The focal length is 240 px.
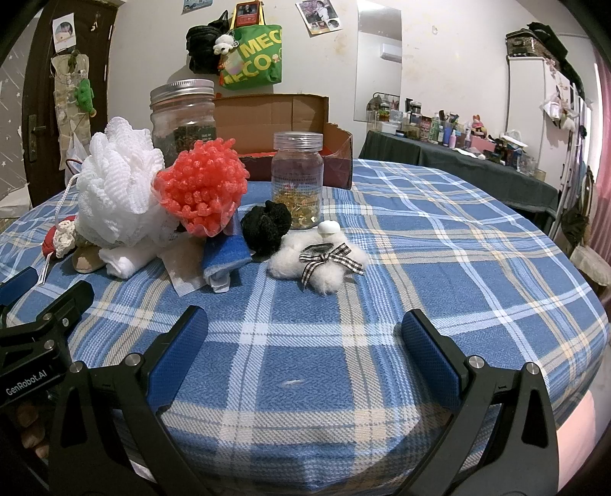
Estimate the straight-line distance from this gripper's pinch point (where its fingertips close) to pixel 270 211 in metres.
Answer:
0.07

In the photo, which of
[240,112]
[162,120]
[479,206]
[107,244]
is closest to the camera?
[107,244]

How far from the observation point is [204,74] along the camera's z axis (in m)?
1.05

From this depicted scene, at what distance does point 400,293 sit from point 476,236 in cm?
13.5

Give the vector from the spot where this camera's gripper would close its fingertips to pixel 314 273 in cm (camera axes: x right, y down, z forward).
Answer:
(0.5, -2.0, 0.1)

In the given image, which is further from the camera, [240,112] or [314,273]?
[240,112]

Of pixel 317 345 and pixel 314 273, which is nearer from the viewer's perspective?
pixel 317 345

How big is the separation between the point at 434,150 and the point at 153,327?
0.92 meters

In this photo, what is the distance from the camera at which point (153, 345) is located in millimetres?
68

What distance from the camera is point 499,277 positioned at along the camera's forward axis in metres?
0.14

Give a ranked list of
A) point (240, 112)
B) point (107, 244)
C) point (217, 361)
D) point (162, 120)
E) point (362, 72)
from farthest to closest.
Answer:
point (362, 72)
point (240, 112)
point (162, 120)
point (107, 244)
point (217, 361)

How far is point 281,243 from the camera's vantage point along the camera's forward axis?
0.16m

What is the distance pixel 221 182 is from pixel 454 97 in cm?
178.5

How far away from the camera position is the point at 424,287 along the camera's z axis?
13.3cm

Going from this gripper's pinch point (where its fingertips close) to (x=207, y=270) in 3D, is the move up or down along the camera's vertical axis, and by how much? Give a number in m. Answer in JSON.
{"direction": "up", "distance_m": 0.022}

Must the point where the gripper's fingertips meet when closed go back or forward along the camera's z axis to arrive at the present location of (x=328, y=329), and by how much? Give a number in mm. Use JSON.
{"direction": "back", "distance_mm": 23}

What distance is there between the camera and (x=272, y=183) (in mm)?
193

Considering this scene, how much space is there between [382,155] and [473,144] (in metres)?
0.64

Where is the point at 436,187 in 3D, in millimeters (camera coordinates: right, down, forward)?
(223, -94, 342)

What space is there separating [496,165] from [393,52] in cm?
91.1

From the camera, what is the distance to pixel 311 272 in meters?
0.13

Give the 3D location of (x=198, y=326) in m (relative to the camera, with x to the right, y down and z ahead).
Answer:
(-0.046, 0.037, 0.093)

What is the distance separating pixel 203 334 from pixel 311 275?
66 millimetres

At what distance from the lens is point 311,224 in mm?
202

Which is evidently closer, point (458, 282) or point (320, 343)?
point (320, 343)

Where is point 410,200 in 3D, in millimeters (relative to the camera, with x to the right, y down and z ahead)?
(136, -54, 273)

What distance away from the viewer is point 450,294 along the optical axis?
0.413 ft
